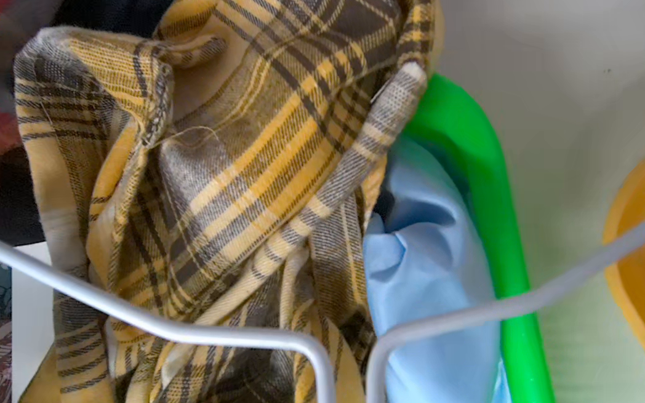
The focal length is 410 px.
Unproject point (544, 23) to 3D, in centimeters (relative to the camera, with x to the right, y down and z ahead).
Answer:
(14.0, -10.2, 26.5)

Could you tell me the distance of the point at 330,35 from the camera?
0.568 feet

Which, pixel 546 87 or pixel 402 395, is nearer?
pixel 402 395

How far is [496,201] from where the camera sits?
0.176 m

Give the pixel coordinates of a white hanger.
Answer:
(205, 333)

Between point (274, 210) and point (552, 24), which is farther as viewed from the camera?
point (552, 24)

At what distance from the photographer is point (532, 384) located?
15.5 centimetres

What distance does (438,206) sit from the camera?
164 millimetres

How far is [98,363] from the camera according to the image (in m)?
0.211

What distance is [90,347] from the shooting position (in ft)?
0.694

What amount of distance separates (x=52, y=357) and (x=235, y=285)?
12.5 cm

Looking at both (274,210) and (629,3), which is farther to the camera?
(629,3)

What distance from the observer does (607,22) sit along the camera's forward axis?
0.245 meters

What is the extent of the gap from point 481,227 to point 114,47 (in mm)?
172

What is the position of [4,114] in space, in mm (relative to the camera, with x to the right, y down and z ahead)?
(-164, -40, 234)

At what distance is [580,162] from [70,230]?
0.937ft

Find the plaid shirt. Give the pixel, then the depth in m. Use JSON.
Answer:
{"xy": [241, 149], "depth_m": 0.167}

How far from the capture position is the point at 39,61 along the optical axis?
8.60 inches

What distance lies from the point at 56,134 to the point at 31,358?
547 millimetres
